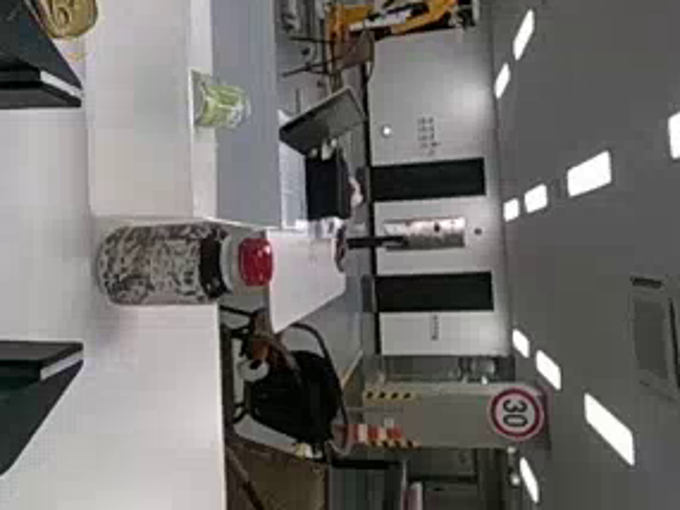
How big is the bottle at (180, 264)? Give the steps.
True span ≈ 13.9 cm
Edge pixels: (96, 264), (273, 264)
Span in pixels = 273 − 96 = 177 px
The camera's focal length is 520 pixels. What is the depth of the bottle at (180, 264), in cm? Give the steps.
Distance from the camera = focal length × true span / span in pixels = 520 × 13.9 / 177 = 40.8 cm
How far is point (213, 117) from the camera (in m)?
0.526
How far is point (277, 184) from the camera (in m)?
0.639
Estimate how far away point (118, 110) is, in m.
0.398
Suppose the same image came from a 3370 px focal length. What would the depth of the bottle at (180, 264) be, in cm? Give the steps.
Distance from the camera = focal length × true span / span in pixels = 3370 × 13.9 / 177 = 264.6 cm
